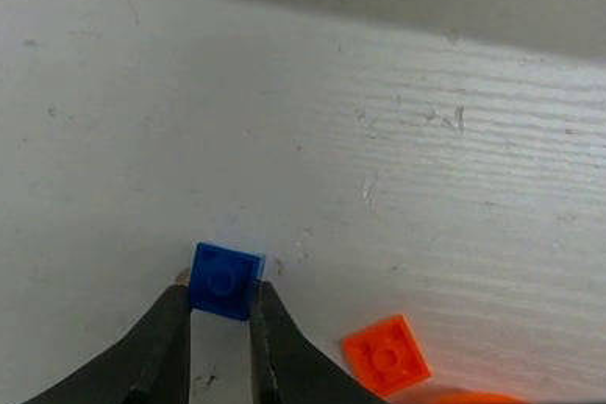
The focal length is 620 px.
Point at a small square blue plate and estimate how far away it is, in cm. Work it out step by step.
Position in the image: (227, 279)
Opposite edges: (215, 314), (230, 250)
Apparent size = sqrt((230 - 215)^2 + (314 - 250)^2) = 66 px
Real size ≈ 1.6 cm
Distance from the camera = focal length * real size / apparent size = 620 * 1.6 / 66 = 15.0 cm
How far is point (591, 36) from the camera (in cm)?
14.3
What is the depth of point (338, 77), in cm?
15.4
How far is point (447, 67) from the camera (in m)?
0.149
